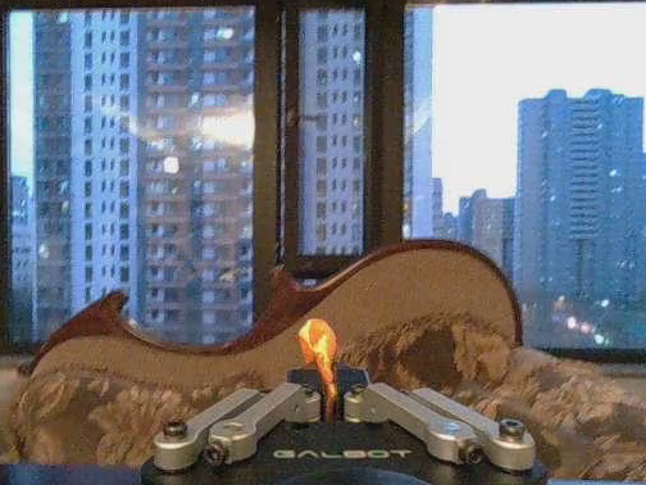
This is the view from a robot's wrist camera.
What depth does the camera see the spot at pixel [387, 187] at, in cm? 222.2 cm
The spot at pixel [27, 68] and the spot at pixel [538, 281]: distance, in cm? 247.6 cm
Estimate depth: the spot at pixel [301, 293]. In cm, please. 157.1 cm
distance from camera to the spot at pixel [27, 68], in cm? 220.5 cm
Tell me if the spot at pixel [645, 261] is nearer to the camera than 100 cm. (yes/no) No
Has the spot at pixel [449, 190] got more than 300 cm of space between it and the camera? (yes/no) No
